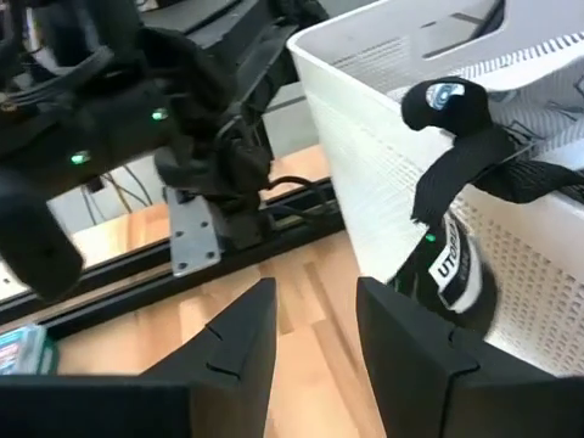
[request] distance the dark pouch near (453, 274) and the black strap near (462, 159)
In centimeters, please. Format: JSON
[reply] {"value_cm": 4.3}
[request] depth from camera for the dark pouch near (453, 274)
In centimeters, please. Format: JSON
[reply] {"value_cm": 13.8}
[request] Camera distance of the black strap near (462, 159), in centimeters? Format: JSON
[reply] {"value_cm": 11.7}
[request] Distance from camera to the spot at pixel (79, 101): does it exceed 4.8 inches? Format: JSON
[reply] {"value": true}
